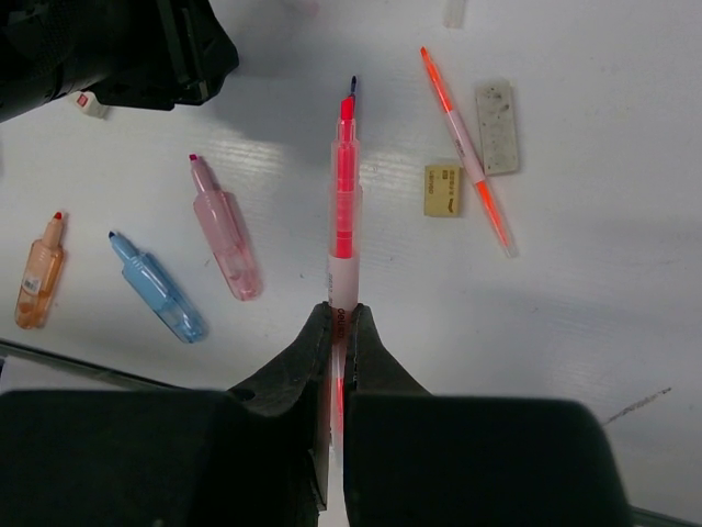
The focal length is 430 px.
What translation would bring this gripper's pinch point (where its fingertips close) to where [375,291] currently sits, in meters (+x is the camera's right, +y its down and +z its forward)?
(0.016, 0.003, 0.156)

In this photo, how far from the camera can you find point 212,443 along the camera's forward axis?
1.29 inches

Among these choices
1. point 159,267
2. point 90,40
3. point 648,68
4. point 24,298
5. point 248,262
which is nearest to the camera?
point 90,40

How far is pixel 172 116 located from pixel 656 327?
36.6cm

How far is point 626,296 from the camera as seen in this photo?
0.872 feet

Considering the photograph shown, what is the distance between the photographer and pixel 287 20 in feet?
0.968

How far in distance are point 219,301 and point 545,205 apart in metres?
0.247

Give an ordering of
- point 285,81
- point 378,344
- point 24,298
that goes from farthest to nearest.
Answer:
1. point 24,298
2. point 285,81
3. point 378,344

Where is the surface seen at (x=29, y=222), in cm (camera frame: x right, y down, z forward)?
(-29.2, -3.3, 37.4)

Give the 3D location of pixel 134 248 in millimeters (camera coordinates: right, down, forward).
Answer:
(-185, -10, 350)

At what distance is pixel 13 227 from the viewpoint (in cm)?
37.9

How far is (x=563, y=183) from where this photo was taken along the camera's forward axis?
0.873 ft

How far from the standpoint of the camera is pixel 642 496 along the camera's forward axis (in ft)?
0.919

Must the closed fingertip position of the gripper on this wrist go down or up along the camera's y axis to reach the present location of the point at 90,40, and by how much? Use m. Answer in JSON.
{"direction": "up", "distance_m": 0.110}

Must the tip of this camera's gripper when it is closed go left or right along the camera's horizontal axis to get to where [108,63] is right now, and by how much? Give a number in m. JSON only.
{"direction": "left", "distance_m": 0.108}

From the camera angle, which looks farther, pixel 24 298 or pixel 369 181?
pixel 24 298

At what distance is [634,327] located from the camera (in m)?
0.267

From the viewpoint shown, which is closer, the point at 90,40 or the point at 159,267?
the point at 90,40

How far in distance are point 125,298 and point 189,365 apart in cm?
7.9

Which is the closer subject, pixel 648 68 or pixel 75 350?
pixel 648 68

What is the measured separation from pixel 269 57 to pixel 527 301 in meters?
0.243

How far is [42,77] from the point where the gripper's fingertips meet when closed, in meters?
0.144

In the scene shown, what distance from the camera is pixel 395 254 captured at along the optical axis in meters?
0.299

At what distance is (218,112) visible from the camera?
31.6 cm

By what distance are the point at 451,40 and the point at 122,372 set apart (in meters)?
0.371

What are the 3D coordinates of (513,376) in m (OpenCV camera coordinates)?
(0.104, 0.078, 0.290)

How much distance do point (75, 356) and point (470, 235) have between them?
1.175ft
